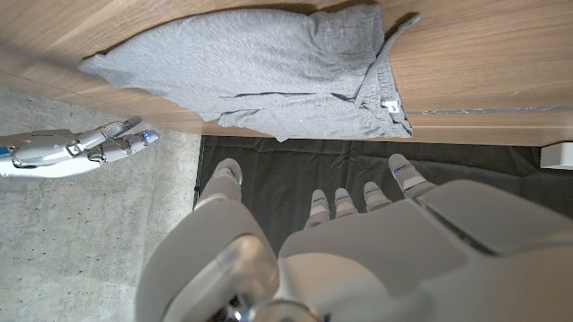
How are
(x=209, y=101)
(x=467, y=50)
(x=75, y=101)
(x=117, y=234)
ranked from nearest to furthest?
(x=467, y=50) < (x=209, y=101) < (x=75, y=101) < (x=117, y=234)

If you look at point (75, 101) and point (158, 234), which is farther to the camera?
point (158, 234)

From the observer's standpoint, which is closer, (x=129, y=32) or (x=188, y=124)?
(x=129, y=32)

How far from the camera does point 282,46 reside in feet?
0.687

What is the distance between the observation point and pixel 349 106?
13.67 inches

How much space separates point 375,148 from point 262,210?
1.590 feet

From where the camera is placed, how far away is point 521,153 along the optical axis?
0.490 metres

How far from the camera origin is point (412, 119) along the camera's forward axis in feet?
1.335

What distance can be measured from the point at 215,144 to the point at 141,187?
398 mm

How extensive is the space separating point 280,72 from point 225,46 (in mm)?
73

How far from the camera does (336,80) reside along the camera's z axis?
0.871ft

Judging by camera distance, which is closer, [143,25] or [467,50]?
[467,50]

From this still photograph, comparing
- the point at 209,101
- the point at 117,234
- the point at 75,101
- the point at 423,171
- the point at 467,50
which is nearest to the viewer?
the point at 467,50

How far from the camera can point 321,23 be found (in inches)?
6.55

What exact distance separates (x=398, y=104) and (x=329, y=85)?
12.8cm

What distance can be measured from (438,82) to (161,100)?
1.934 ft

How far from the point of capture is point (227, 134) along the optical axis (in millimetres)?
913

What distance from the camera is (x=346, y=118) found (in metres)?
0.414

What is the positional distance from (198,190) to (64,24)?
0.885 metres

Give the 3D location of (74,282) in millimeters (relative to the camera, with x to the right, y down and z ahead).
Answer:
(-852, 412, 797)

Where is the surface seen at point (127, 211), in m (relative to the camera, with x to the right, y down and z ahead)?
(-0.749, 0.177, 0.931)

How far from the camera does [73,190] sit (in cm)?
76.4

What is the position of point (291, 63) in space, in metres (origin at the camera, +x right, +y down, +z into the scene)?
(0.005, -0.116, 0.233)
